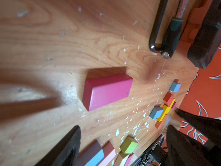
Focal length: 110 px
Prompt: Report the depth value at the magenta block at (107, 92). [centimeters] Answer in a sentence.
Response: The magenta block at (107, 92) appears at a camera distance of 11 cm.

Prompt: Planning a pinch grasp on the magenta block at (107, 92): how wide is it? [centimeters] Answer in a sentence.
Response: The real width of the magenta block at (107, 92) is roughly 3 cm.

